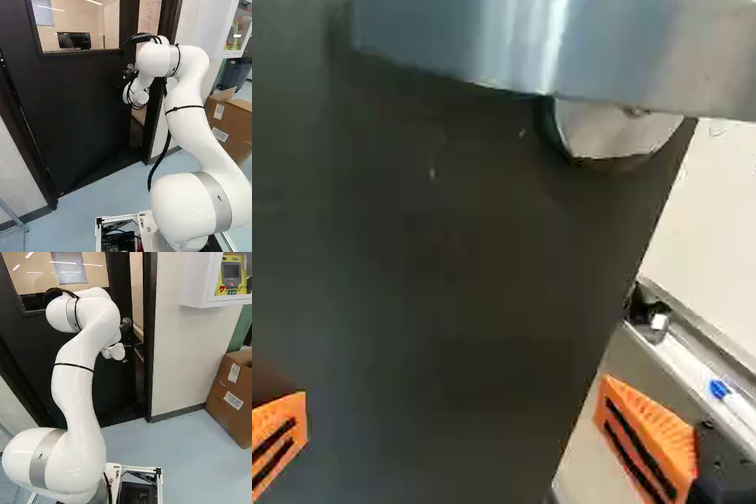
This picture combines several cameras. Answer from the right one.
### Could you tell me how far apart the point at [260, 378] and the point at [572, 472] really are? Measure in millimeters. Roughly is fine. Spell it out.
one thousand eighty-nine millimetres

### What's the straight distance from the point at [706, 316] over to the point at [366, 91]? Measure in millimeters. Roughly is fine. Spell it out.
six hundred twenty-six millimetres

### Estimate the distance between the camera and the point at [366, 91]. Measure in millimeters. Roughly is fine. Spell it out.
one hundred forty millimetres

